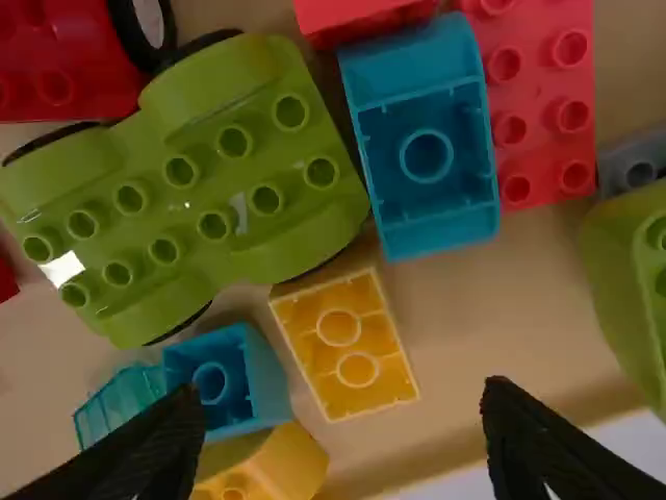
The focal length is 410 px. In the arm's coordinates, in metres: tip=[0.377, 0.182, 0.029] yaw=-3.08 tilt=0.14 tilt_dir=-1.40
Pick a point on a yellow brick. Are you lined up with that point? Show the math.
Yellow brick: pixel (343, 342)
Going straight down, the gripper lands at: (345, 336)
Error right in the picture ≈ -0.001 m
Error up in the picture ≈ -0.001 m
Picture right, in the arm's axes = (cos(yaw), sin(yaw)) = (cos(-3.08), sin(-3.08)) = (-0.998, -0.062)
Picture up, in the arm's axes = (-sin(yaw), cos(yaw)) = (0.062, -0.998)
Move = error right · picture right + error up · picture up = -0.001 · (-0.998, -0.062) + (-0.001) · (0.062, -0.998) = (0.001, 0.001) m
Goal = tip + move = (0.377, 0.182) + (0.001, 0.001) = (0.378, 0.183) m
Length of the move = √(0.001² + 0.001²) = 0.001 m
Lined up (within 0.02 m)? 0.001 < 0.02, so yes
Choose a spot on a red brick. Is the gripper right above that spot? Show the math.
Red brick: pixel (536, 99)
Going straight down, the gripper lands at: (345, 336)
Error right in the picture ≈ 0.051 m
Error up in the picture ≈ 0.068 m
Picture right, in the arm's axes = (cos(yaw), sin(yaw)) = (cos(-3.08), sin(-3.08)) = (-0.998, -0.062)
Picture up, in the arm's axes = (-sin(yaw), cos(yaw)) = (0.062, -0.998)
Move = error right · picture right + error up · picture up = 0.051 · (-0.998, -0.062) + 0.068 · (0.062, -0.998) = (-0.047, -0.071) m
Goal = tip + move = (0.377, 0.182) + (-0.047, -0.071) = (0.330, 0.111) m
Length of the move = √((-0.047)² + (-0.071)²) = 0.085 m
Lined up (within 0.02 m)? 0.085 ≥ 0.02, so no
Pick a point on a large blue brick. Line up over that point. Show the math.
Large blue brick: pixel (421, 136)
Going straight down, the gripper lands at: (345, 336)
Error right in the picture ≈ 0.021 m
Error up in the picture ≈ 0.059 m
Picture right, in the arm's axes = (cos(yaw), sin(yaw)) = (cos(-3.08), sin(-3.08)) = (-0.998, -0.062)
Picture up, in the arm's axes = (-sin(yaw), cos(yaw)) = (0.062, -0.998)
Move = error right · picture right + error up · picture up = 0.021 · (-0.998, -0.062) + 0.059 · (0.062, -0.998) = (-0.017, -0.060) m
Goal = tip + move = (0.377, 0.182) + (-0.017, -0.060) = (0.360, 0.122) m
Length of the move = √((-0.017)² + (-0.060)²) = 0.062 m
Lined up already (within 0.02 m)? 0.062 ≥ 0.02, so no
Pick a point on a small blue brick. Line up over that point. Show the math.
Small blue brick: pixel (234, 380)
Going straight down, the gripper lands at: (345, 336)
Error right in the picture ≈ -0.037 m
Error up in the picture ≈ -0.019 m
Picture right, in the arm's axes = (cos(yaw), sin(yaw)) = (cos(-3.08), sin(-3.08)) = (-0.998, -0.062)
Picture up, in the arm's axes = (-sin(yaw), cos(yaw)) = (0.062, -0.998)
Move = error right · picture right + error up · picture up = -0.037 · (-0.998, -0.062) + (-0.019) · (0.062, -0.998) = (0.036, 0.021) m
Goal = tip + move = (0.377, 0.182) + (0.036, 0.021) = (0.413, 0.203) m
Length of the move = √(0.036² + 0.021²) = 0.042 m
Lined up already (within 0.02 m)? 0.042 ≥ 0.02, so no
